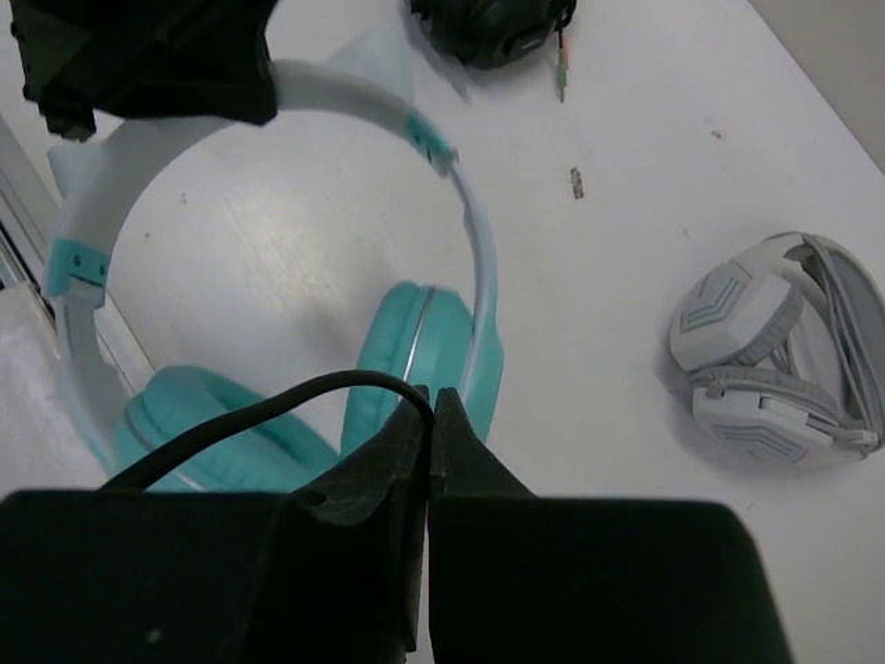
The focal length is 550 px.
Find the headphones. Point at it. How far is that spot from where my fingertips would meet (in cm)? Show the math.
Where the fingertips would meet: pixel (433, 398), depth ≈ 14.9 cm
Headphones: pixel (739, 331), depth ≈ 39.5 cm
Forward = object depth - fingertip depth = 39.5 - 14.9 = 24.6 cm
Right of the fingertips ≈ 21.4 cm
Down from the fingertips ≈ -1.7 cm
Straight-line distance = sqrt(forward^2 + right^2 + down^2) = sqrt(24.6^2 + 21.4^2 + (-1.7)^2) = 32.6 cm
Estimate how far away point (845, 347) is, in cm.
45.3
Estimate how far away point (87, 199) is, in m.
0.22
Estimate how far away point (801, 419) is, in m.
0.38
